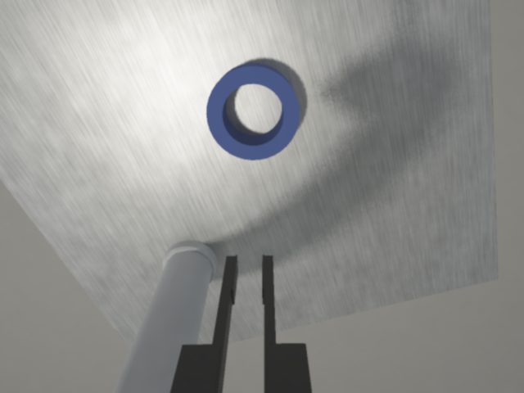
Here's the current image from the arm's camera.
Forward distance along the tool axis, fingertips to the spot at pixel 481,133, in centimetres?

31.8 centimetres

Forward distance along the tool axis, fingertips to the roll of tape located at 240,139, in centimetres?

28.2 centimetres

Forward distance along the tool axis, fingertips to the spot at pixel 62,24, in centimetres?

32.0 centimetres

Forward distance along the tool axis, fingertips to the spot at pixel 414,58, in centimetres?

32.0 centimetres

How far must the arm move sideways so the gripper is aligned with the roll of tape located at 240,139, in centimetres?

2.4 centimetres to the left

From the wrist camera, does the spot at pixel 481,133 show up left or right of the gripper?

right

